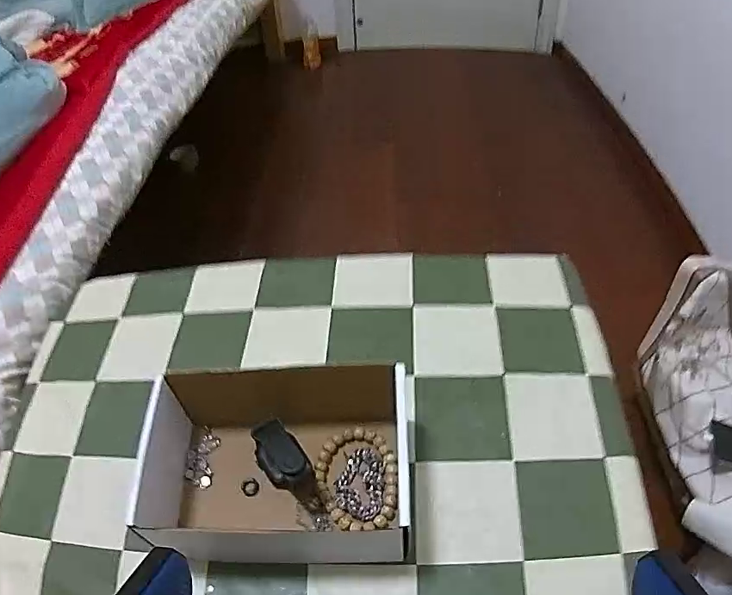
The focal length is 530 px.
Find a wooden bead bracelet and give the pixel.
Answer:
(359, 438)

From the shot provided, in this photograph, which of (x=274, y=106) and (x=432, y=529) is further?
(x=274, y=106)

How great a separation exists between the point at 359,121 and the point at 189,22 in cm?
66.1

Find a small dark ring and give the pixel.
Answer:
[249, 486]

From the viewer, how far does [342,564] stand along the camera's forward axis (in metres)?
0.331

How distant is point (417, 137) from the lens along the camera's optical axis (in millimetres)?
1597

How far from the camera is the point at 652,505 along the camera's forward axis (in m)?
0.748

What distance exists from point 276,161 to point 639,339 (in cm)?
110.4

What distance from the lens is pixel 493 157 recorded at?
150.6 cm

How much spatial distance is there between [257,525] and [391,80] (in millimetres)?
1871

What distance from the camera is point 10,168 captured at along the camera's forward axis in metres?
0.711

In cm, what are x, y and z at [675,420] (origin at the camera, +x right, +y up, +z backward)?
(45.5, -16.6, -67.1)

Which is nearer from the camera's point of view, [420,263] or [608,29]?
[420,263]

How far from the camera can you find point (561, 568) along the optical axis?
0.314 meters

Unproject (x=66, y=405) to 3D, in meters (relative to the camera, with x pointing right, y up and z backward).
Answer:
(-0.288, -0.089, -0.443)

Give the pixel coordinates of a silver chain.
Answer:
(361, 481)

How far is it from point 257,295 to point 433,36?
203.3 cm

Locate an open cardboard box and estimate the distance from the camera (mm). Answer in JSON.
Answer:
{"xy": [277, 544], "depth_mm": 300}

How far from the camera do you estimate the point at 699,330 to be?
721 millimetres

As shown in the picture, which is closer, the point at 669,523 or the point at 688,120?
the point at 669,523

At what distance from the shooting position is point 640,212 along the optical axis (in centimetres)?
132.5
